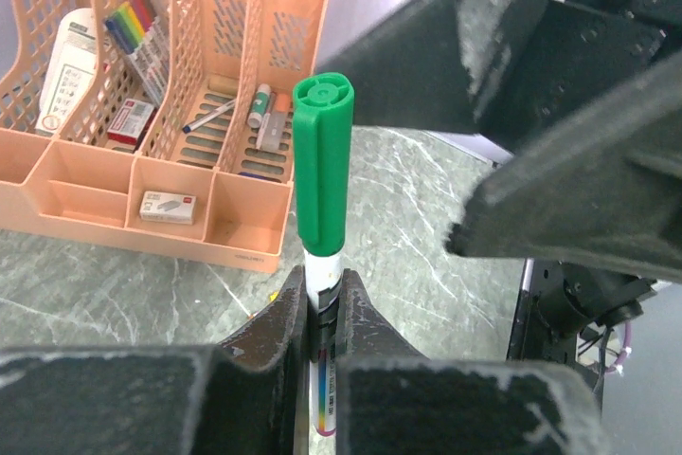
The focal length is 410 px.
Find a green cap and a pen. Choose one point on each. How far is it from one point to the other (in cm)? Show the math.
Green cap: pixel (322, 161), depth ≈ 8.2 cm
Pen: pixel (324, 279), depth ≈ 11.0 cm
Gap across the image ≈ 2.7 cm
Depth gap = 11.0 - 8.2 = 2.8 cm
Straight-line distance = sqrt(gap across the image^2 + depth gap^2) = sqrt(2.7^2 + 2.8^2) = 3.9 cm
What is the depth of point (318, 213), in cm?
9.2
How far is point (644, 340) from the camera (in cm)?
56.0
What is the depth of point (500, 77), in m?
0.138
